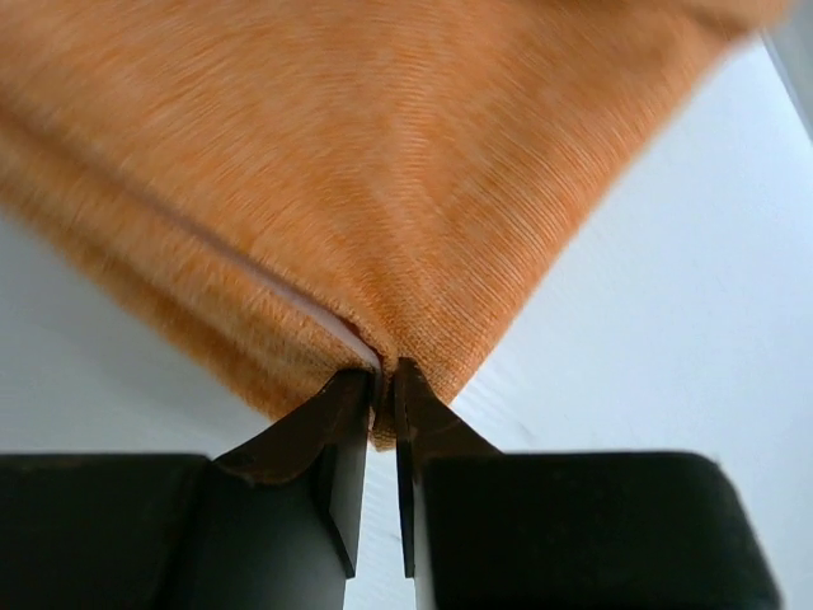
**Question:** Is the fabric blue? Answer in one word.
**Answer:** Orange.

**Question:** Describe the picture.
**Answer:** A dark two-fingered gripper pinches the corner of a folded orange cloth above a plain white surface.

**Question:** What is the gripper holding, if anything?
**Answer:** It is pinching a corner of an orange cloth.

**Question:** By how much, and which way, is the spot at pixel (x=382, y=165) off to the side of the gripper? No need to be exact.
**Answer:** I'd say 2 millimetres left.

